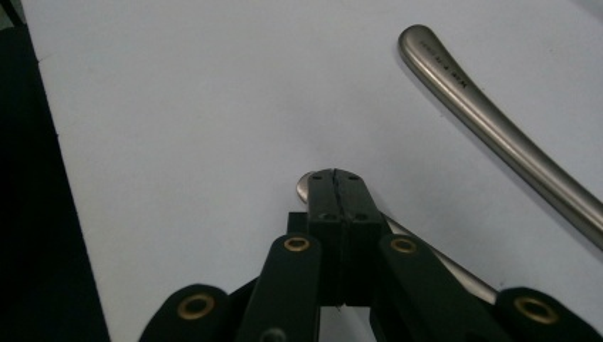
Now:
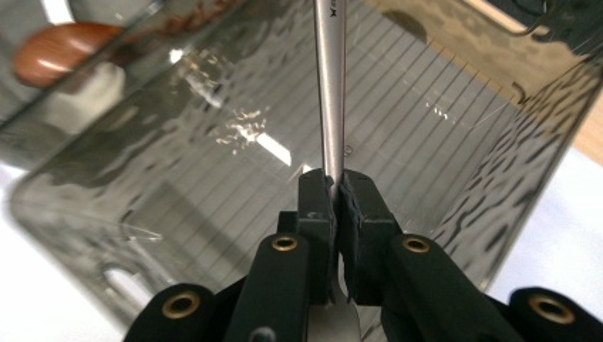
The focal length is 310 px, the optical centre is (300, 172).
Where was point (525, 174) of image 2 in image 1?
out of view
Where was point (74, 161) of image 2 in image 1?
out of view
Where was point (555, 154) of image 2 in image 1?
out of view
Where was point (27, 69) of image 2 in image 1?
out of view
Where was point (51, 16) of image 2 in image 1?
out of view
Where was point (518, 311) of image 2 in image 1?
on the gripper
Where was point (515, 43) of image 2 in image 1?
out of view
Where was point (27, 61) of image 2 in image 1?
out of view
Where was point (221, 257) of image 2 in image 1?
out of view
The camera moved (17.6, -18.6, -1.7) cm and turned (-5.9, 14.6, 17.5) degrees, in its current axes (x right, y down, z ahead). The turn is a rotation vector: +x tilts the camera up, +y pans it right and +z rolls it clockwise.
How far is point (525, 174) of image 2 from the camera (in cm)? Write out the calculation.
Same point in image 1: out of view, so can't triangulate
Depth ≈ 14.4 cm
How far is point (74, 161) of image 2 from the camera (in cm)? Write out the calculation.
Same point in image 1: out of view, so can't triangulate
Depth ≈ 12.7 cm
